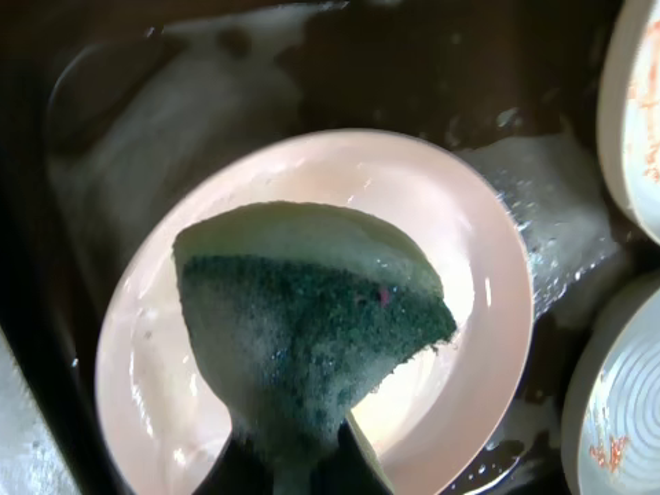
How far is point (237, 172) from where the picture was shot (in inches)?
6.02

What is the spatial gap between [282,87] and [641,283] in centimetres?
22.7

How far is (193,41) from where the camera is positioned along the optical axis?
147mm

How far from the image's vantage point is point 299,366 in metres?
0.08

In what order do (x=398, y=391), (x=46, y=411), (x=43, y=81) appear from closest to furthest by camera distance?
(x=43, y=81) < (x=46, y=411) < (x=398, y=391)

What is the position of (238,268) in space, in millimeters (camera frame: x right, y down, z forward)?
(-16, 4, 79)

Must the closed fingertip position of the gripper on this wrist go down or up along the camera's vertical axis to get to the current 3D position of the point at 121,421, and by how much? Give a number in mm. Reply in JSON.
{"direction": "down", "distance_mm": 29}

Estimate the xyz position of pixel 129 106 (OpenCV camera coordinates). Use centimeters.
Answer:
(-6.7, -4.8, 14.5)

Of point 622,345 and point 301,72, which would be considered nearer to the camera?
point 301,72

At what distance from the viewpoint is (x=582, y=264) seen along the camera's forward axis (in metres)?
0.24

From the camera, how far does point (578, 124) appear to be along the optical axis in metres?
0.21

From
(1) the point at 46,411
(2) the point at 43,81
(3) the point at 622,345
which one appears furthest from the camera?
(3) the point at 622,345

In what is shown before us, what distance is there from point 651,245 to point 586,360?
0.07 meters

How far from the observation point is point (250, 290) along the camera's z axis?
7.9 centimetres

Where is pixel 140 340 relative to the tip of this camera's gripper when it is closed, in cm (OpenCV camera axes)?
(-6.0, -0.1, 6.1)

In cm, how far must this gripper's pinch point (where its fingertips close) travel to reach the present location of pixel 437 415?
15.7

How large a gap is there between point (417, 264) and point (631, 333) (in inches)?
9.40

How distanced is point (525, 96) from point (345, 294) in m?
0.16

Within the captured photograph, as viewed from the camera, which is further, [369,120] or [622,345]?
[622,345]

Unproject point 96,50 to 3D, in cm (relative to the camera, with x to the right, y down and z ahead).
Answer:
(-7.5, -6.4, 13.8)

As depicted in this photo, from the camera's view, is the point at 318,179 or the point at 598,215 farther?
the point at 598,215

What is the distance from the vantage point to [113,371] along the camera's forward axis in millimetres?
150

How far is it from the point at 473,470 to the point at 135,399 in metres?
0.19

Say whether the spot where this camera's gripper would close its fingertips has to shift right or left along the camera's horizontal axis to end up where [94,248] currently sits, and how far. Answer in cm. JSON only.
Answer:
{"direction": "left", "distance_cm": 7.5}

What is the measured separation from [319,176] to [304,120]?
0.02 meters

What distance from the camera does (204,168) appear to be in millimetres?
159

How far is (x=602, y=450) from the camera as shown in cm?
28.0
